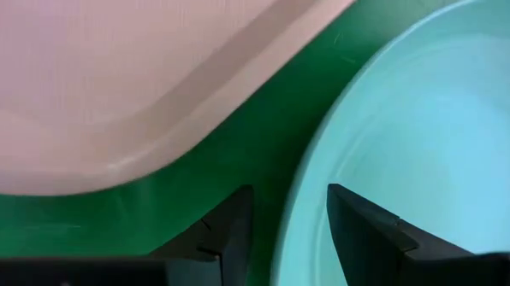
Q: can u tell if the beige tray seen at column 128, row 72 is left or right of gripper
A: left
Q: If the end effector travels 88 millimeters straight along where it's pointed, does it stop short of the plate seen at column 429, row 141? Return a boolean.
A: false
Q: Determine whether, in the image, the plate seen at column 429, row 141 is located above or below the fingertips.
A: above
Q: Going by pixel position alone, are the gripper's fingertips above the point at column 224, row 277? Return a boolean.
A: true
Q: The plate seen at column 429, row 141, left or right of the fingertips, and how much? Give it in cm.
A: right 7.4 centimeters
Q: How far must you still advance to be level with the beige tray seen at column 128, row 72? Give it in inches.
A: approximately 0.8 inches
